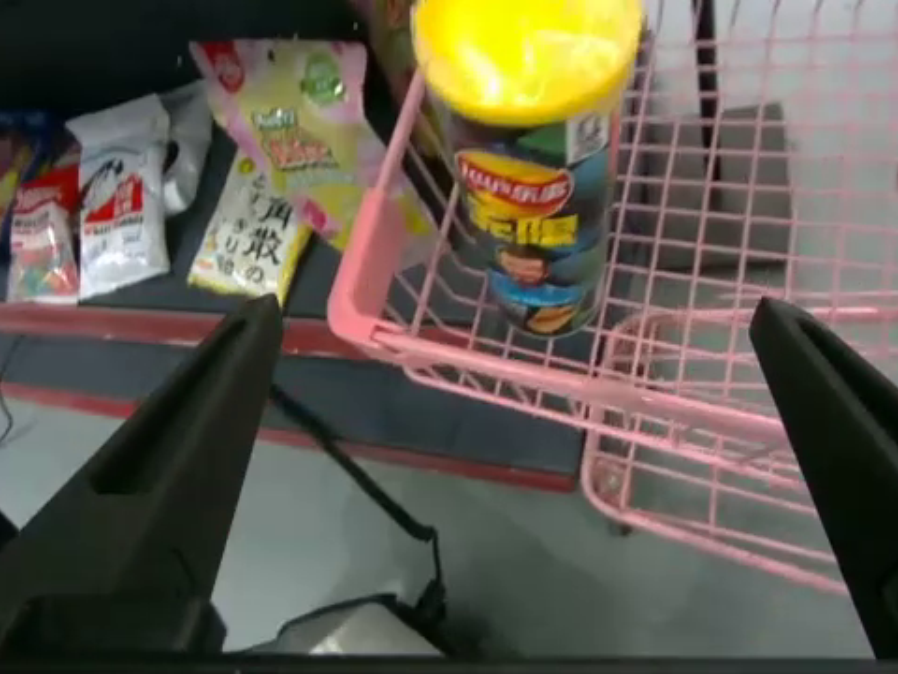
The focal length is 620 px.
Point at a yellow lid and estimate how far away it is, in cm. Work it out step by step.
Position in the image: (526, 58)
Edge pixels: (420, 63), (631, 63)
Span in the image = 631 - 420 = 211 px
Actual span ≈ 6.3 cm
Distance = focal length · actual span / span in the image = 620 · 6.3 / 211 = 18.5 cm
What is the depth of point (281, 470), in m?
1.11
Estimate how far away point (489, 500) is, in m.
0.96
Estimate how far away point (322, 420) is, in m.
1.01
